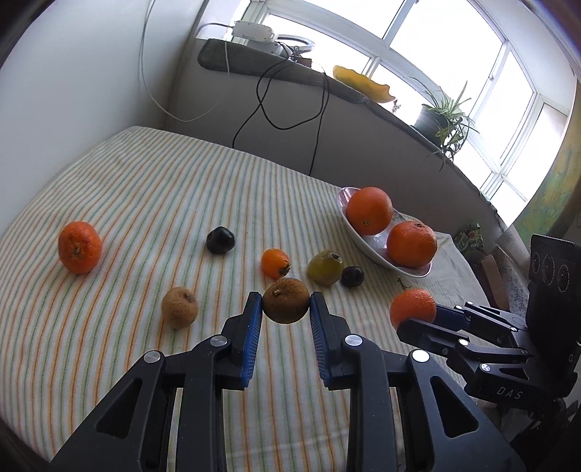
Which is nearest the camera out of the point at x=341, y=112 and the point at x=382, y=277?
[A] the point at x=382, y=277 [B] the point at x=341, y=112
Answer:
[A]
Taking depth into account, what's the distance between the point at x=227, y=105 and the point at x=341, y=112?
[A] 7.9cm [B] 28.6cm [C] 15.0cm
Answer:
[B]
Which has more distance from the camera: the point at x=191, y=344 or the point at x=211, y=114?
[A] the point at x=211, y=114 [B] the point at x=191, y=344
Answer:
[A]
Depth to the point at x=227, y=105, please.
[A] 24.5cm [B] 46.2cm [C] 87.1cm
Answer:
[B]
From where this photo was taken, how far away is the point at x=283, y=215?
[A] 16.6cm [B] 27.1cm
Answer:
[B]
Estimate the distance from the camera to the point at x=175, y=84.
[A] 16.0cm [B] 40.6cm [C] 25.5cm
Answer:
[B]
